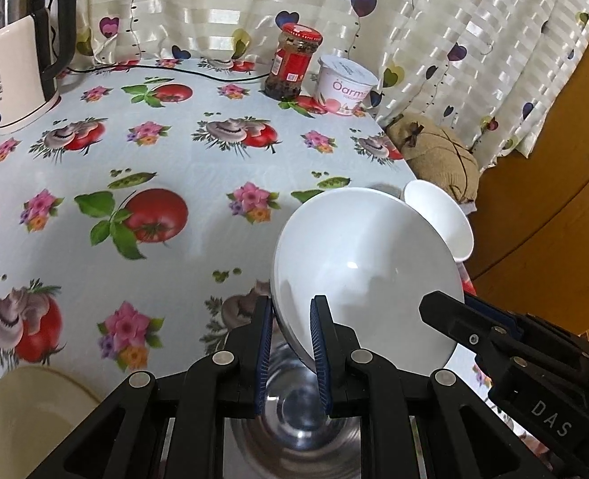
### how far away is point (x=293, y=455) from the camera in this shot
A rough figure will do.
17 cm.

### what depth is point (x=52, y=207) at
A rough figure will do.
It's about 21 cm away.

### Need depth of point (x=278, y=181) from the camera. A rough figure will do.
Depth: 32 cm.

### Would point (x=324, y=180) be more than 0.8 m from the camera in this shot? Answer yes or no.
No.

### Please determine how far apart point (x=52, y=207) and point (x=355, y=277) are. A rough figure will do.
They're about 30 cm apart.

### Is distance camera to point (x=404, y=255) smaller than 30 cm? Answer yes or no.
Yes.

